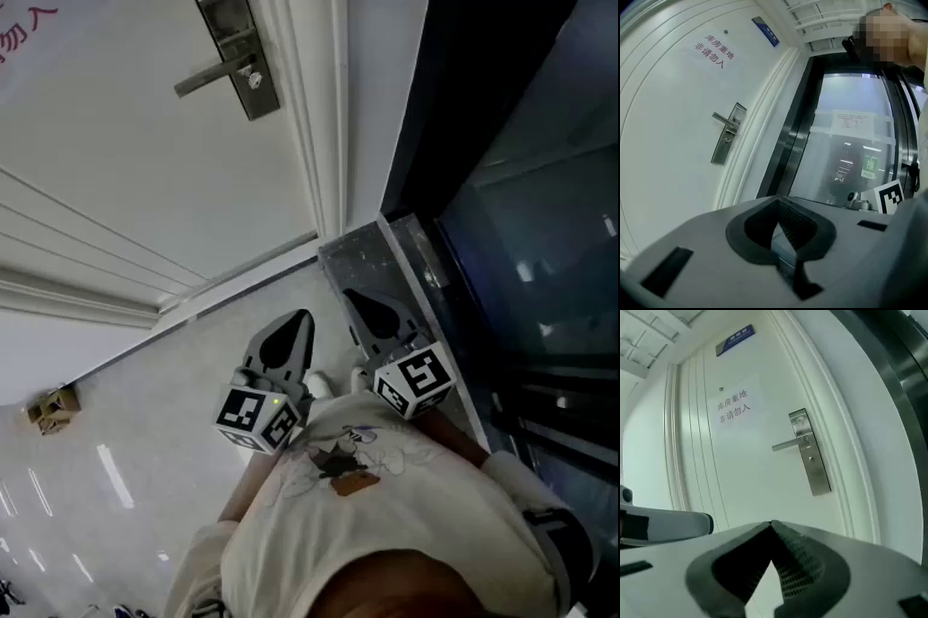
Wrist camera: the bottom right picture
As for the lock plate at (809,465) and the blue plate at (734,340), the farther away is the blue plate.
Out of the spot at (832,462) and the spot at (755,497), the one further from the camera is the spot at (755,497).
Going straight from the blue plate at (734,340) to the spot at (770,476) covers 897 millimetres.
The actual distance between the lock plate at (809,465) and the spot at (854,365) is close to 433 millimetres.
The spot at (826,421) appears at a camera distance of 441 millimetres.
A string stretched from the spot at (826,421) to the spot at (832,462) would measure 141 millimetres.
